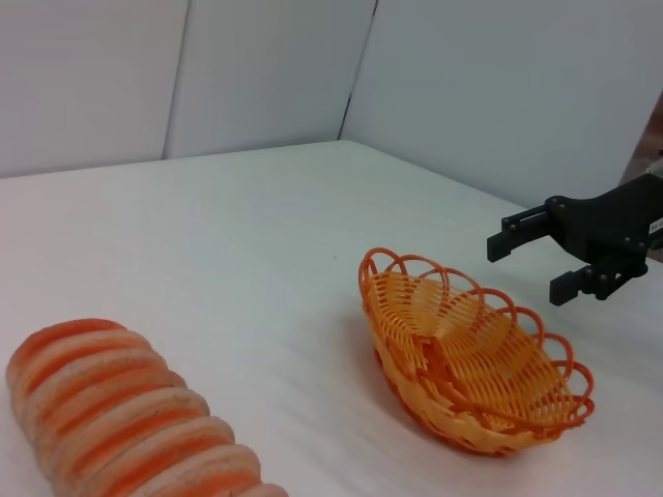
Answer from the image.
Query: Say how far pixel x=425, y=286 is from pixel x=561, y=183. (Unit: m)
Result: 0.501 meters
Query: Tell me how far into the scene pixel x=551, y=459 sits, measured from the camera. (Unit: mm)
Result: About 351 millimeters from the camera.
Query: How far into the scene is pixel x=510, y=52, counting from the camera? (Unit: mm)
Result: 818 millimeters or so.
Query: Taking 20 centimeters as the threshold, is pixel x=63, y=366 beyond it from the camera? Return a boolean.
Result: true
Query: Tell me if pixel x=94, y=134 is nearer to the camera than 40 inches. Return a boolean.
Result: true
